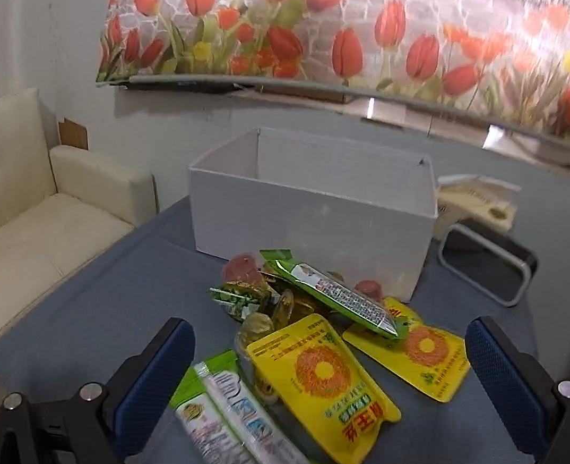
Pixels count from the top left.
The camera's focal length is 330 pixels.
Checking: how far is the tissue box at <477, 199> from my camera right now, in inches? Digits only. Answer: 16.8
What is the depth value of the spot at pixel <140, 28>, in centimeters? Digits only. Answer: 66.9
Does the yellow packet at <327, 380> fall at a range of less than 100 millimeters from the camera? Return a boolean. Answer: false
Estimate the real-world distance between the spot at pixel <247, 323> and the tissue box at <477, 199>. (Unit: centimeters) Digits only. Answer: 37.5
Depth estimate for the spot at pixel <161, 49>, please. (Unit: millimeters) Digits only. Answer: 681
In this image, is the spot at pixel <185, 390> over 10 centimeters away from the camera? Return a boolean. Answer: true
